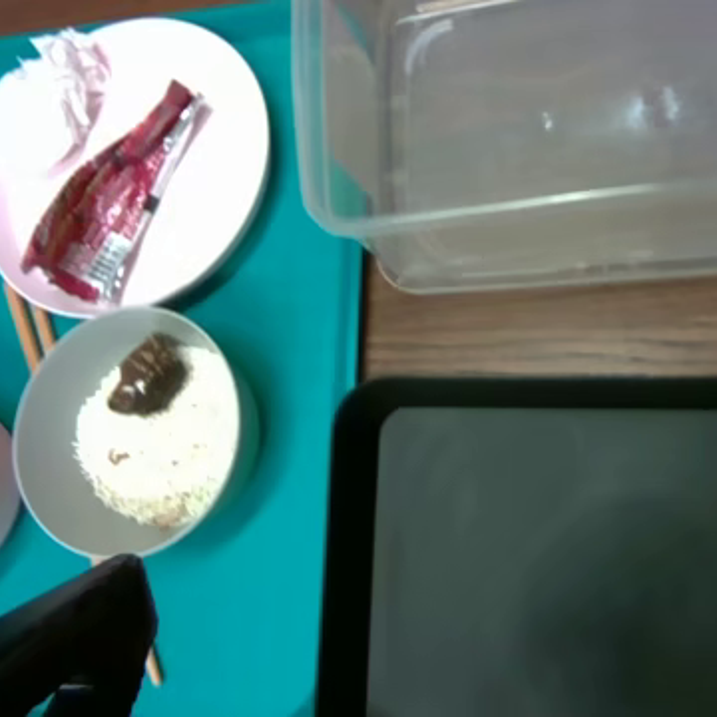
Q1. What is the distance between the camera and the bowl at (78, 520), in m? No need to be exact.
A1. Somewhere near 0.32 m.

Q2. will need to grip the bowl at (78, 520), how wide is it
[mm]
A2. The bowl at (78, 520): about 116 mm.

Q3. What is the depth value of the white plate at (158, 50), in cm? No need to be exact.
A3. The camera is 38 cm from the white plate at (158, 50).

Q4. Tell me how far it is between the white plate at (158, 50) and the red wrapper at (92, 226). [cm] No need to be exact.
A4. Somewhere around 11 cm.

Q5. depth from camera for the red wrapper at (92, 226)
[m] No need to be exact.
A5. About 0.36 m.

